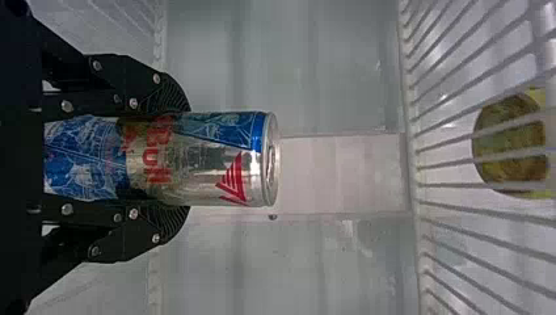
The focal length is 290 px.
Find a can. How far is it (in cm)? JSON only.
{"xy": [226, 158], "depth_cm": 13.6}
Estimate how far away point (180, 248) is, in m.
0.324
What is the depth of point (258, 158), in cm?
13.6
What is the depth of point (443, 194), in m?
0.275
